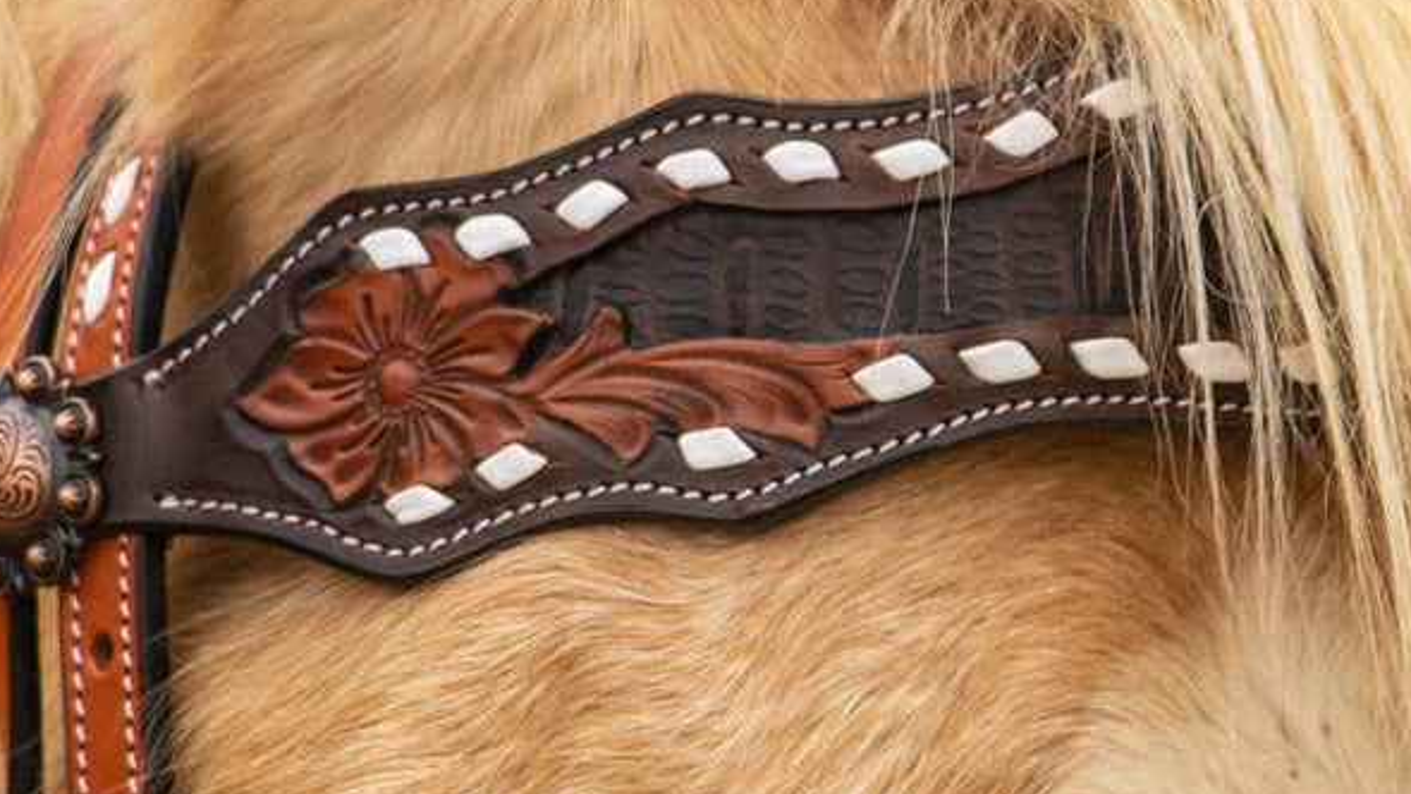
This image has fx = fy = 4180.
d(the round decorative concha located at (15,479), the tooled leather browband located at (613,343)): 105 millimeters
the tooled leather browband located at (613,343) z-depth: 679 millimeters
